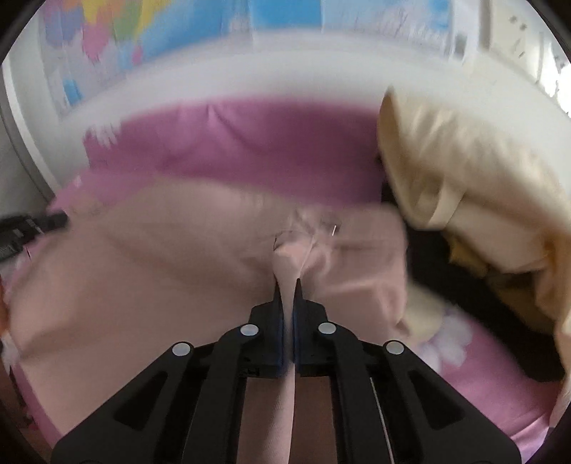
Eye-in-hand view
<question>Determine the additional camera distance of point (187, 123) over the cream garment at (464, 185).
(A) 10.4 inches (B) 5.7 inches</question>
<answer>B</answer>
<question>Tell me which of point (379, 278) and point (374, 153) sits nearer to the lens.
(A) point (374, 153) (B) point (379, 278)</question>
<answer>B</answer>
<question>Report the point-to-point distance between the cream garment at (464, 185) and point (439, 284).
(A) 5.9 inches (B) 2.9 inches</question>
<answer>B</answer>
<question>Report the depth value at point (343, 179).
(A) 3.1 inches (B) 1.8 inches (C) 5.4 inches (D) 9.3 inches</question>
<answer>D</answer>
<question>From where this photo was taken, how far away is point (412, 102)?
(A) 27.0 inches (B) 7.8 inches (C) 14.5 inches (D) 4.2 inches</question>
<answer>D</answer>
